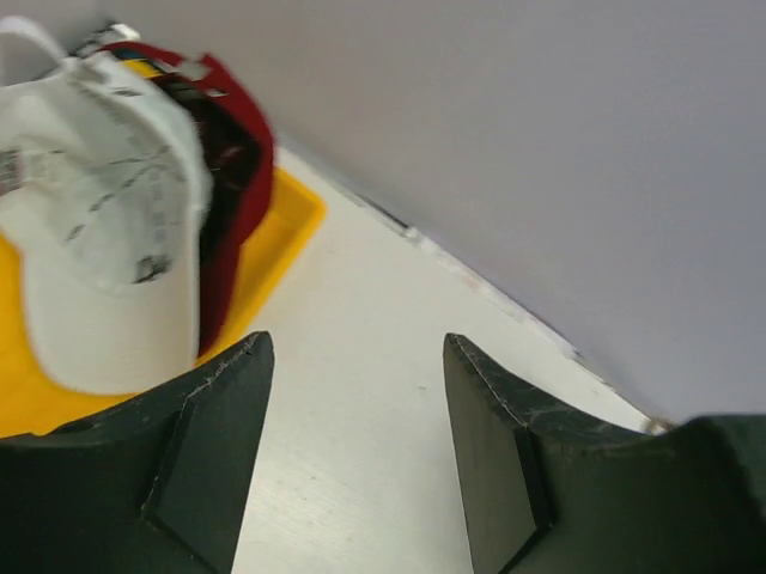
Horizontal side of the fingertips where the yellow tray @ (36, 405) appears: left
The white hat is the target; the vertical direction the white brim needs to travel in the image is up.
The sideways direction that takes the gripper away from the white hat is right.
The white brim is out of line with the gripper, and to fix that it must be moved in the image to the right.
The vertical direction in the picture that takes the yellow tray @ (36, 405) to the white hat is up.
